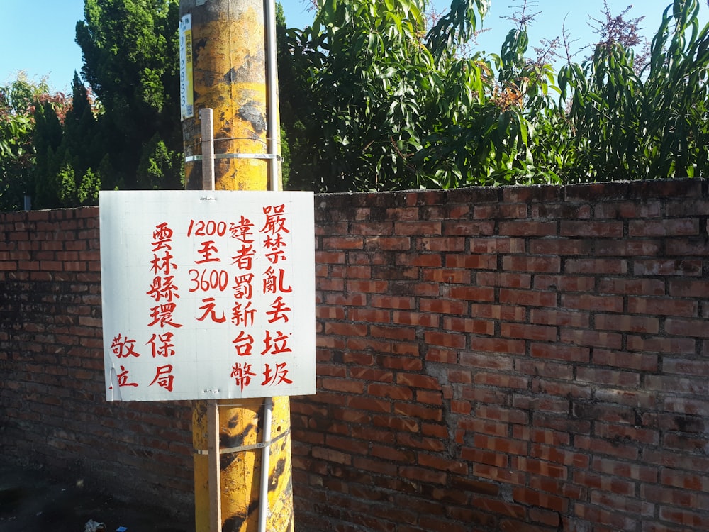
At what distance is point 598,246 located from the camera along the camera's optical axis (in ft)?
7.32

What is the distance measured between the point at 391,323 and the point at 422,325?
0.54 ft

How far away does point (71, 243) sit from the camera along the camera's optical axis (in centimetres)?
377

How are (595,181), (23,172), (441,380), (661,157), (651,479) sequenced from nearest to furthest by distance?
1. (651,479)
2. (441,380)
3. (661,157)
4. (595,181)
5. (23,172)

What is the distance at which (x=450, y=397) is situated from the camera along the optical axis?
2.62 meters

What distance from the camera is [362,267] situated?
2.81m

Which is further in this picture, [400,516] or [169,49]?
[169,49]

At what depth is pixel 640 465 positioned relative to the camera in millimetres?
2209

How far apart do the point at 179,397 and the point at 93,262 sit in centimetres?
212

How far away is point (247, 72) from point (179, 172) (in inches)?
90.0

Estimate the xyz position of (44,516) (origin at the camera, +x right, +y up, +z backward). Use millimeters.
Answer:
(-1998, -1614, -3584)

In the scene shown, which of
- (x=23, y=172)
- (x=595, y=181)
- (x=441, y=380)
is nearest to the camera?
(x=441, y=380)

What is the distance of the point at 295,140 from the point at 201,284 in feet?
7.88

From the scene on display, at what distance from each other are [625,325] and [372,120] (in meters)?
2.35

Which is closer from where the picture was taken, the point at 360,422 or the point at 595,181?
the point at 360,422

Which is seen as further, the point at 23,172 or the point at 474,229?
the point at 23,172

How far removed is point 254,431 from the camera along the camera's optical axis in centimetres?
192

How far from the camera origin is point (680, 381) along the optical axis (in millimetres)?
2121

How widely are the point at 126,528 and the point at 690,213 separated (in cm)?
347

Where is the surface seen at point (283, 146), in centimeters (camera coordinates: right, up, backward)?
(-48, 82, -382)

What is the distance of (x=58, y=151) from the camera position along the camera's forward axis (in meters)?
4.54

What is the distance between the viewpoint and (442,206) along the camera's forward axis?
8.45 feet

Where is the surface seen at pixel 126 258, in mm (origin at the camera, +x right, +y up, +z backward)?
(-784, 26, -1913)
